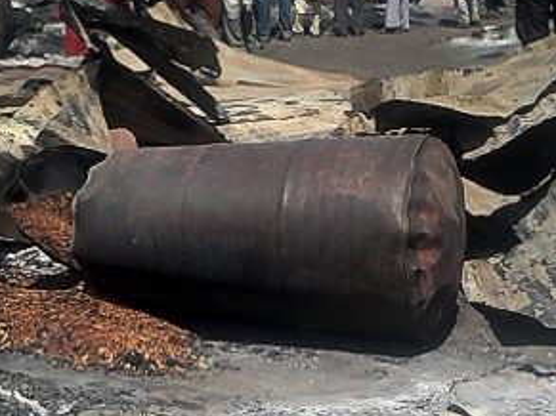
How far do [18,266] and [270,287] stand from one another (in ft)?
4.81

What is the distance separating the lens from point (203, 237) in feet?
12.5

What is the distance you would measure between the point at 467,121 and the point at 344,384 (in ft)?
4.08

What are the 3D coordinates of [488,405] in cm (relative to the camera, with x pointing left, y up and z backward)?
(-61, -57, -330)

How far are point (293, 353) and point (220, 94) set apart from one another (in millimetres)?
2859

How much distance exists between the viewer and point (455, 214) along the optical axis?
3.75 metres

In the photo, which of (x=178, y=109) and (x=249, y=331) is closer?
(x=249, y=331)

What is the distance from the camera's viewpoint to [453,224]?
12.2 ft

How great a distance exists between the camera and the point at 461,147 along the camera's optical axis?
172 inches

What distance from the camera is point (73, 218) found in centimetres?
429

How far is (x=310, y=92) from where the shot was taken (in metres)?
6.58

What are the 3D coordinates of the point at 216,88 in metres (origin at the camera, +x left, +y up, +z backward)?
(0.36, 0.70, -6.63)

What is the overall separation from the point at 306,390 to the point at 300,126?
2313mm

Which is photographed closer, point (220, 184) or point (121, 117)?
point (220, 184)

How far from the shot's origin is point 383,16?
12.3 m

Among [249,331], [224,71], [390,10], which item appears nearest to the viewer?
[249,331]

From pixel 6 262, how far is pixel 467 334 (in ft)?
6.58

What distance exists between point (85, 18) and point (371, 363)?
207cm

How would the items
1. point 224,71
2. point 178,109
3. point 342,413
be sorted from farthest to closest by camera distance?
point 224,71 > point 178,109 > point 342,413

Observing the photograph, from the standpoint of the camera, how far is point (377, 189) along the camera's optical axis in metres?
3.57

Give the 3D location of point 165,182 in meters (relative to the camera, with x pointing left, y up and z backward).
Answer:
(0.40, 0.09, -3.99)

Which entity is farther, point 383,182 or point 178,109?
point 178,109

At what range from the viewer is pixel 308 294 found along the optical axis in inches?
147
